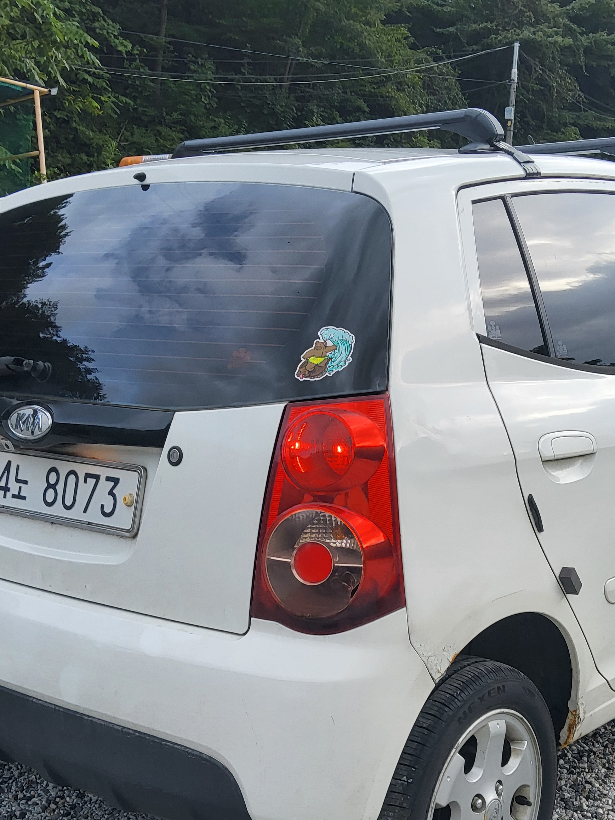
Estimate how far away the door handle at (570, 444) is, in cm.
199.8
